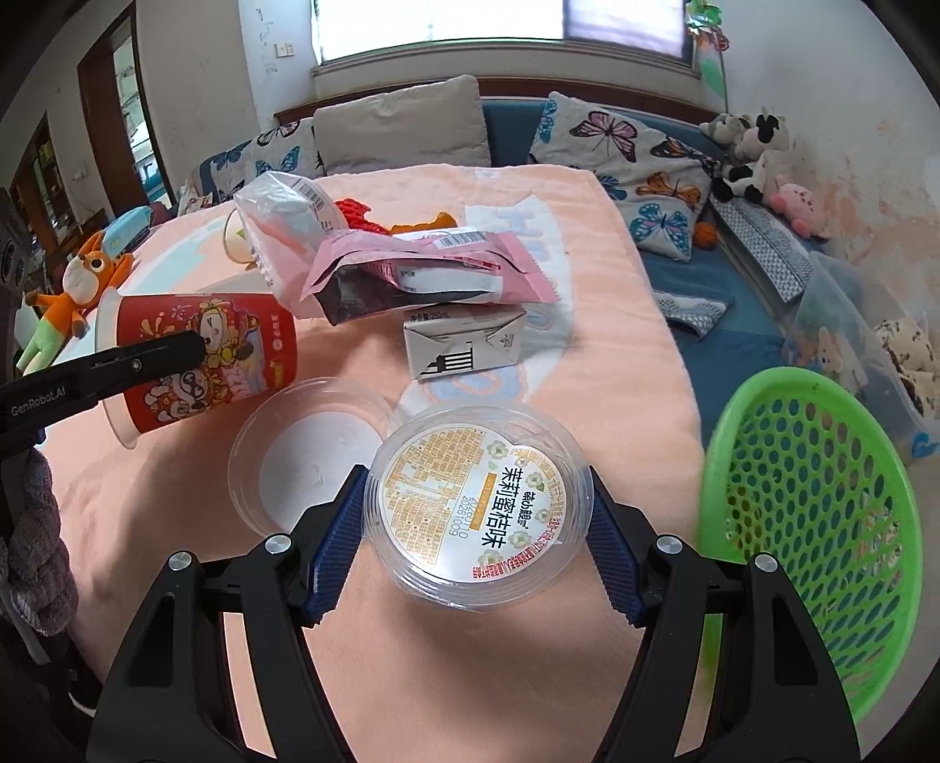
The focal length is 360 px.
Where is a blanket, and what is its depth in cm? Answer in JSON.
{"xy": [587, 364], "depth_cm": 21.1}
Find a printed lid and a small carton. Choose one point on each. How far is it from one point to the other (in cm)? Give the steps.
Printed lid: pixel (476, 510), depth: about 9.9 cm
Small carton: pixel (463, 340), depth: about 19.3 cm
Gap across the image: about 5.9 cm
Depth gap = 19.3 - 9.9 = 9.4 cm
Total distance = sqrt(gap across the image^2 + depth gap^2) = sqrt(5.9^2 + 9.4^2) = 11.1 cm
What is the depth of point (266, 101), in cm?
110.3
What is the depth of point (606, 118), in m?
0.842
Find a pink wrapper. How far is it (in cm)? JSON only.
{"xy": [423, 270], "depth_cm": 16.5}
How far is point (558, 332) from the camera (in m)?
0.231
